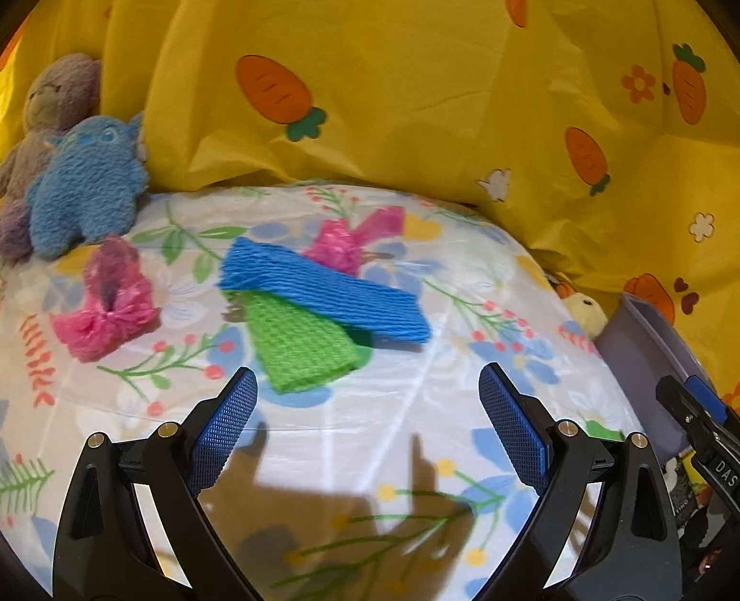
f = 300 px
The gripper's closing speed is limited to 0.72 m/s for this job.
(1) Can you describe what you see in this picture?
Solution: My open gripper is over a white floral sheet with folded blue and green cloths and crumpled pink items on it, with plush toys at the left and a yellow carrot-print cloth behind.
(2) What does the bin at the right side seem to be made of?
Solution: Grey plastic
(3) distance from camera to the point at <200, 286>?
Solution: 23.6 cm, roughly.
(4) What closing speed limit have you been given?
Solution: 0.72 m/s
(5) In the actual world, the yellow plush at pixel <585, 306> is how far from the yellow carrot-print cloth at pixel <443, 107>?
Solution: Approximately 39.6 cm.
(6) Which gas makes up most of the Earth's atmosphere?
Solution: Nitrogen
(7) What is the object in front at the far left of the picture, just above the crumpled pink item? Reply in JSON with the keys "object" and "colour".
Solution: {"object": "plush toy", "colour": "blue"}
